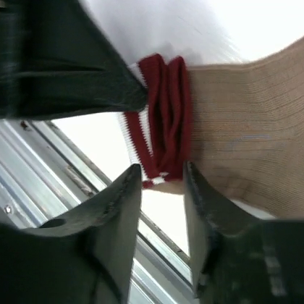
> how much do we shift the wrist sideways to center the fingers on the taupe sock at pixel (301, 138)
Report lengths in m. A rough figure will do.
right: 0.07 m
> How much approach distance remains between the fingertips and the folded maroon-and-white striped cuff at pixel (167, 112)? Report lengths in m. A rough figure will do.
0.04 m
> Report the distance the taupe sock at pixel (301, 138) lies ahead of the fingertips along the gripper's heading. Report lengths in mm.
12 mm
